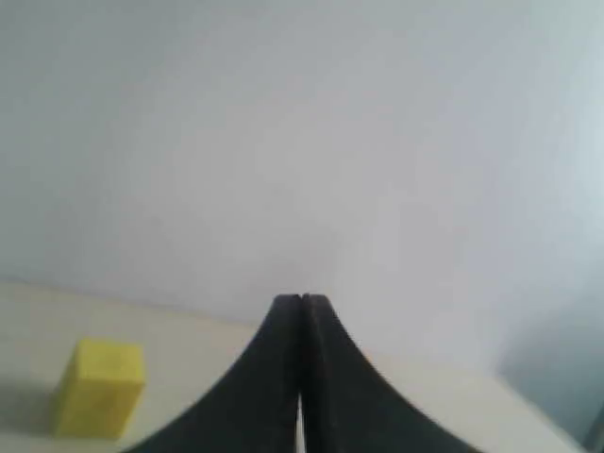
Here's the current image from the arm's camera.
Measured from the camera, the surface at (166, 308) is 69.4 cm away.
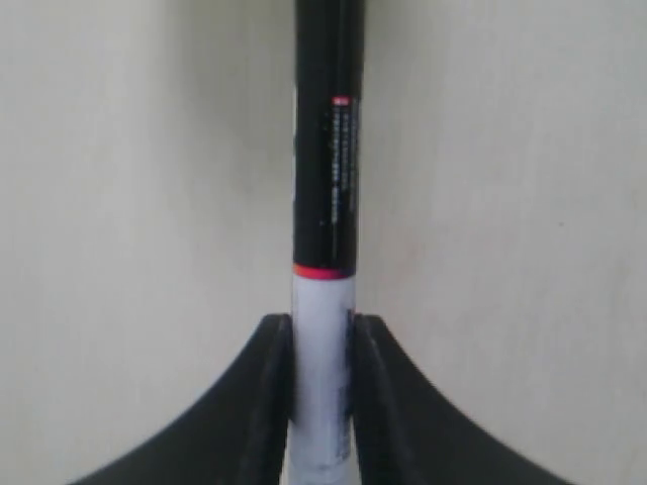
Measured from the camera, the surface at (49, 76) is 19.1 cm away.
